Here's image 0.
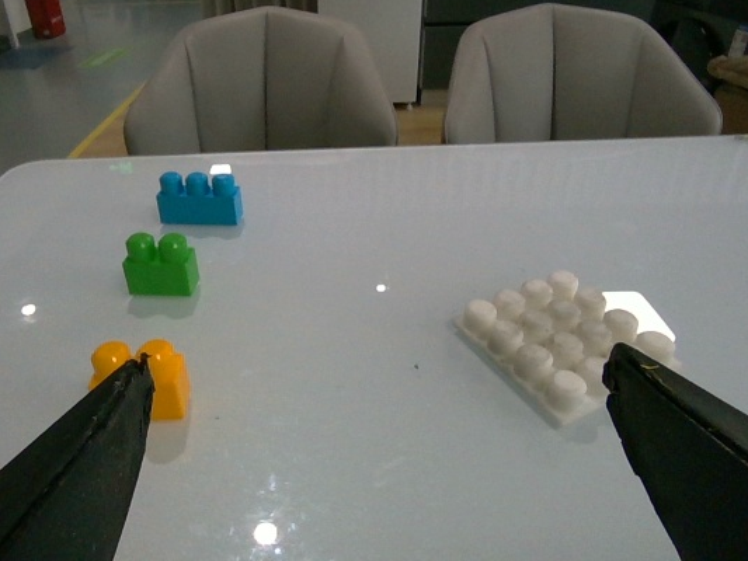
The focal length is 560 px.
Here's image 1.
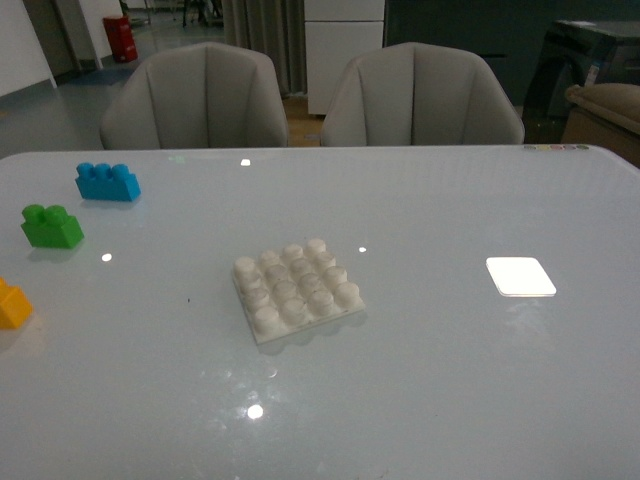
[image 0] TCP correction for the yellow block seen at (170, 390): Left: 11.1 cm, down: 23.0 cm
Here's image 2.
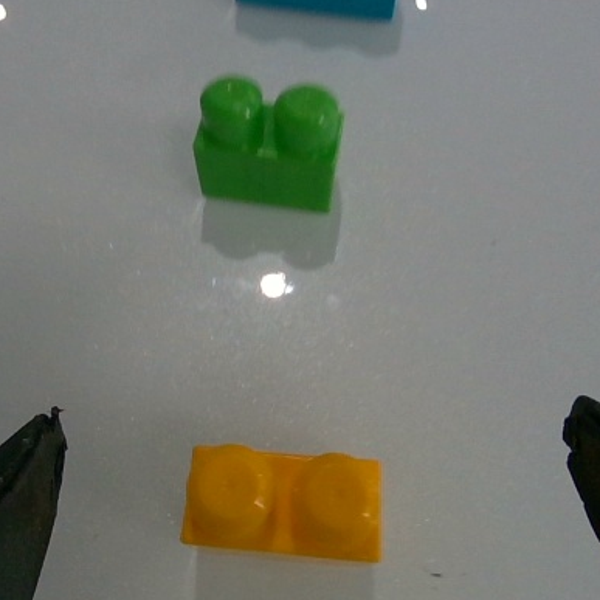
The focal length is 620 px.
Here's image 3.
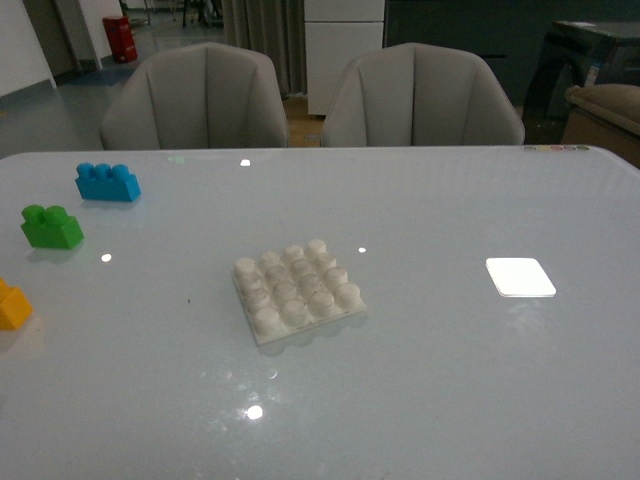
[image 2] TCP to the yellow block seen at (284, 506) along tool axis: 5.2 cm
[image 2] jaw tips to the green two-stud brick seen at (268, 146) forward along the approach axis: 18.6 cm
